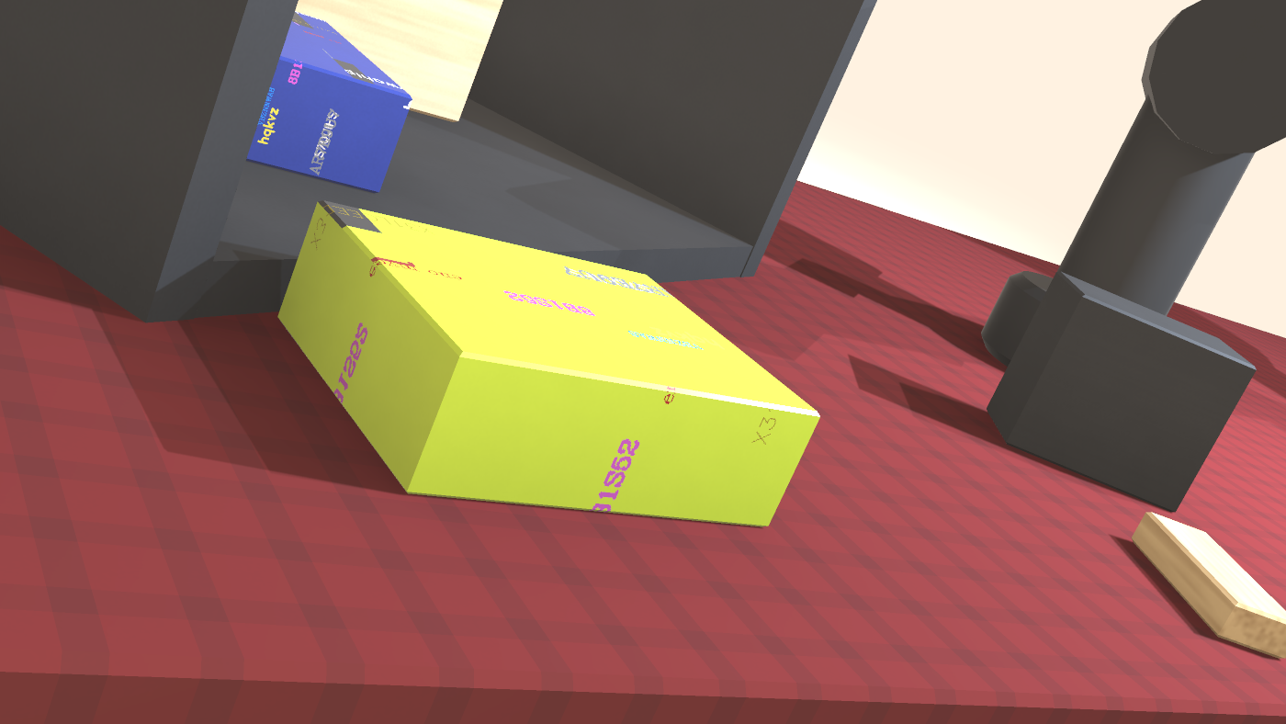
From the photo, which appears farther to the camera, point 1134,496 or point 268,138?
point 1134,496

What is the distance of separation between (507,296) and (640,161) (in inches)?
10.95

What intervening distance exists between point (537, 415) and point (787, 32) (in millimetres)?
304

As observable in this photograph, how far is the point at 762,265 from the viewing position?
1.907 ft

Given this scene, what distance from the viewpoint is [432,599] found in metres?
0.22

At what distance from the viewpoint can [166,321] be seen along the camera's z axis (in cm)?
28.3

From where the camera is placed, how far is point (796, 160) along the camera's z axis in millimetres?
531

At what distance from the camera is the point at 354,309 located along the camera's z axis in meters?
0.28

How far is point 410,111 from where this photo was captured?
1.685ft

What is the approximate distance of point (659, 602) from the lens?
254mm

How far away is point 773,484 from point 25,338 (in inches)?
5.92

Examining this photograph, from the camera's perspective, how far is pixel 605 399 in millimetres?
267

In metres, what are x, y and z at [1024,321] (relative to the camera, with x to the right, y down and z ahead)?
(0.157, -0.017, 0.580)

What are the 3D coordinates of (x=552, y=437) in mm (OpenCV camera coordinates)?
(-17, 14, 264)

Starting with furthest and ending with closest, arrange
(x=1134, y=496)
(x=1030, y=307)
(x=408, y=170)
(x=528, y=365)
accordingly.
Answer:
(x=1030, y=307) > (x=1134, y=496) > (x=408, y=170) > (x=528, y=365)

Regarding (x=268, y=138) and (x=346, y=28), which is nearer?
(x=268, y=138)

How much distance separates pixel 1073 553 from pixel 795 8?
0.779ft
